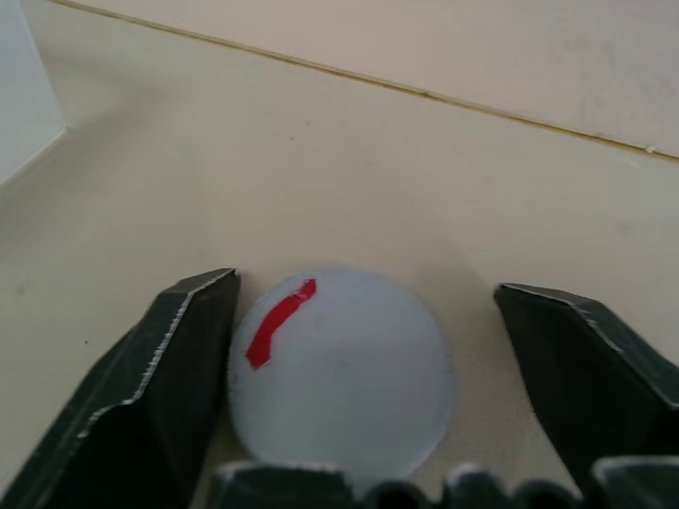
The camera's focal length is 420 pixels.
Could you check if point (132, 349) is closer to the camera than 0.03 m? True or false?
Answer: False
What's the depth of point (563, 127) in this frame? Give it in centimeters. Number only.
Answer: 15.0
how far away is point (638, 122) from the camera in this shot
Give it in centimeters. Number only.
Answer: 14.5
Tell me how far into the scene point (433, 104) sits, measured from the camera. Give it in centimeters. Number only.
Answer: 15.0
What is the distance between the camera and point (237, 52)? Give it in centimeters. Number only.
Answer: 16.4
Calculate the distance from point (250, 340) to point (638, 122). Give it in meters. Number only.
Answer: 0.151
